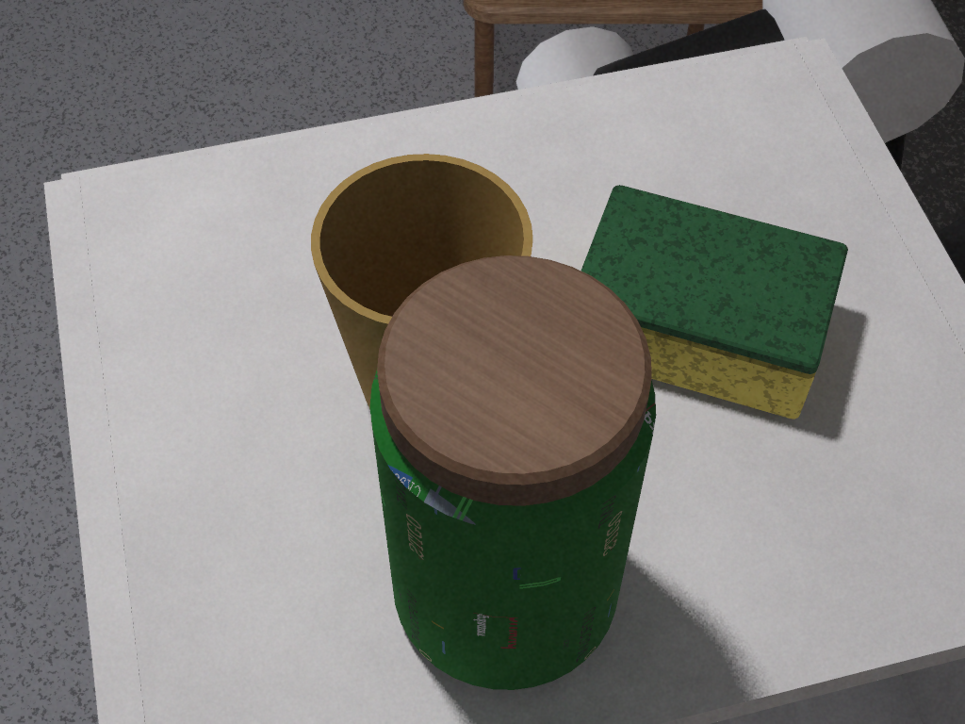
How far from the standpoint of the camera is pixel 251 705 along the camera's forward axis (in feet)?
1.44

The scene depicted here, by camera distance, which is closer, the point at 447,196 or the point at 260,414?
the point at 447,196

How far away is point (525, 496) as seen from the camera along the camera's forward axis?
33.2 cm

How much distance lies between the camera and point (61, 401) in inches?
79.93

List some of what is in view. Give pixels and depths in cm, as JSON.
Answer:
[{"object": "jar", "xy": [511, 465], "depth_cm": 32.7}]

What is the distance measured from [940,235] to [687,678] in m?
0.94

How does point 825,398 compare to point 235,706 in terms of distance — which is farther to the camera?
point 825,398

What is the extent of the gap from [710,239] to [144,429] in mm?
222

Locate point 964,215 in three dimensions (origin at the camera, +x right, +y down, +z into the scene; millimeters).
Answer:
(466, -142, 1298)

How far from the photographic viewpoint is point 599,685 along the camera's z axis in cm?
44.4

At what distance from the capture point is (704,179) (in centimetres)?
56.6

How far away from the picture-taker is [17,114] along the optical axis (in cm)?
235.8

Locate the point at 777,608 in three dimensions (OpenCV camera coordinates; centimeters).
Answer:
(10.1, 8.4, 45.9)

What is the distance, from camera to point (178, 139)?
7.634 ft

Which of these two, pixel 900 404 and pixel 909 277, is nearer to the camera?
pixel 900 404

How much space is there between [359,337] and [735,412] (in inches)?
6.00

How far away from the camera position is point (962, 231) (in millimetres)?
1285

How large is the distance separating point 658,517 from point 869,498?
0.08 m
